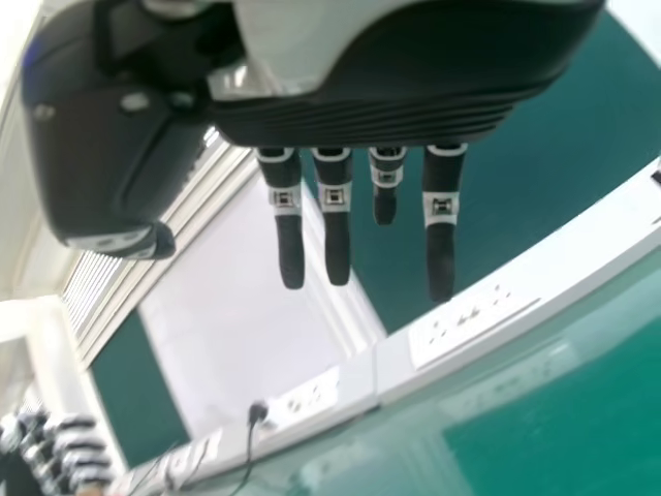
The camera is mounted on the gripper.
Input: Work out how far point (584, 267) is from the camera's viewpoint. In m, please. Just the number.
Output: 0.458
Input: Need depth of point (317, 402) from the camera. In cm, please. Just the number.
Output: 70.0
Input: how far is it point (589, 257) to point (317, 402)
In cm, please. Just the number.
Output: 52.7
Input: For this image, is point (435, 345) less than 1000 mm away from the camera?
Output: yes
